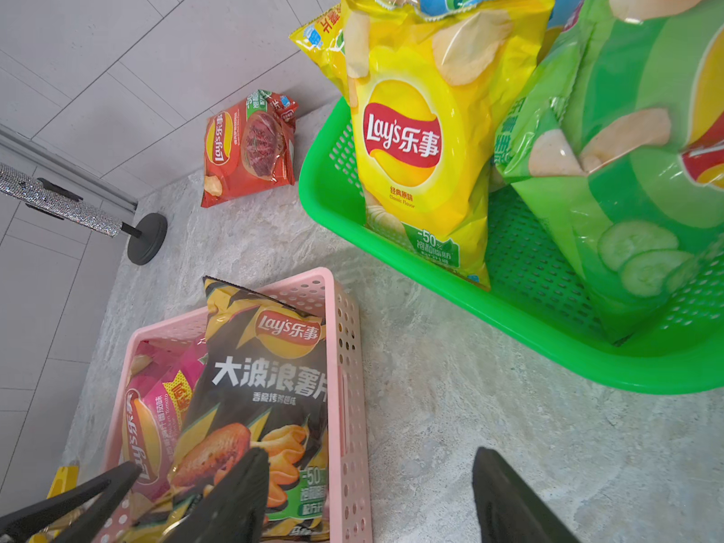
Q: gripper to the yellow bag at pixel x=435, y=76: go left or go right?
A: right
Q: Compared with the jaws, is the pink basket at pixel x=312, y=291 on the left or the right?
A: left
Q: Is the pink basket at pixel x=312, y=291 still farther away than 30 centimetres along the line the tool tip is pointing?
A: no
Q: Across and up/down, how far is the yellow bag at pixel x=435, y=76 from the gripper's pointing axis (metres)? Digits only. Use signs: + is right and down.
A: 0.039, -0.112
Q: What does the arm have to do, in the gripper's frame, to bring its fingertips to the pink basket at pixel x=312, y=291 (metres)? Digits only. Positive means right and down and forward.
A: -0.068, 0.070, 0.239
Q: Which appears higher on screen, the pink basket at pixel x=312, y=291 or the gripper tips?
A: the pink basket at pixel x=312, y=291
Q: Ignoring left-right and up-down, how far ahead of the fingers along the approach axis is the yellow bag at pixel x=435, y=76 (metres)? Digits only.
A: 0.163
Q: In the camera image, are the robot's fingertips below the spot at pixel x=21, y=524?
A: no
